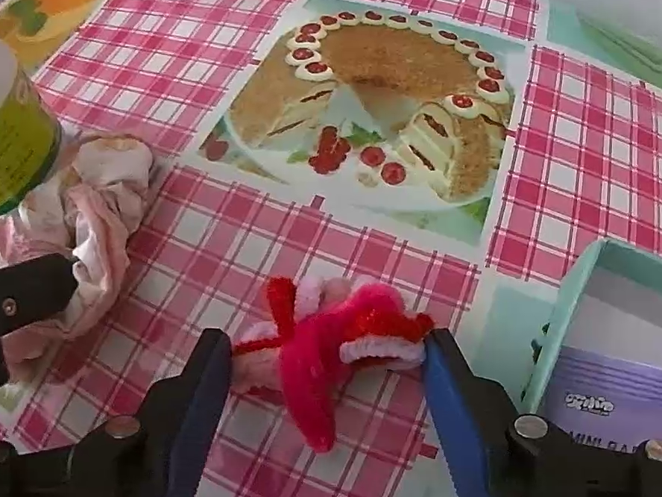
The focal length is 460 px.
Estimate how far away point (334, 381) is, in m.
0.114
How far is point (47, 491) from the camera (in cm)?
6.0
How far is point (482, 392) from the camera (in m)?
0.089
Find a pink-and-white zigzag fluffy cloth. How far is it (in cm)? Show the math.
Location: (332, 326)
Edges: (284, 400), (375, 282)
Apparent size = sqrt((375 - 284)**2 + (400 - 282)**2) = 149 px
Actual size ~ 3.9 cm
Depth = focal length * actual size / apparent size = 460 * 3.9 / 149 = 12.0 cm
